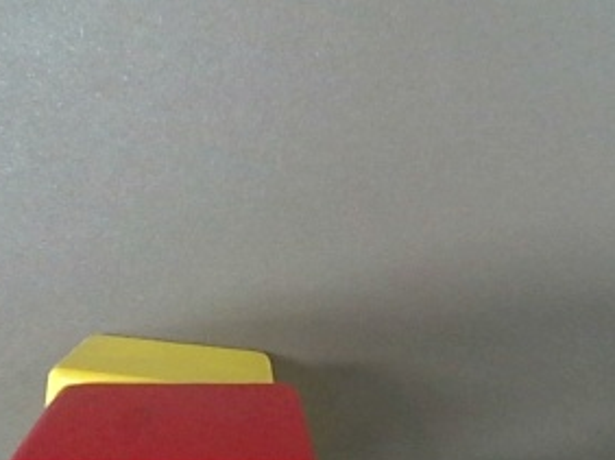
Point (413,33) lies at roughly twenty-two centimetres from the camera.
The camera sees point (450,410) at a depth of twenty-three centimetres.
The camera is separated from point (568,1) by twenty-three centimetres.
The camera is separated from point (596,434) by twenty-three centimetres.
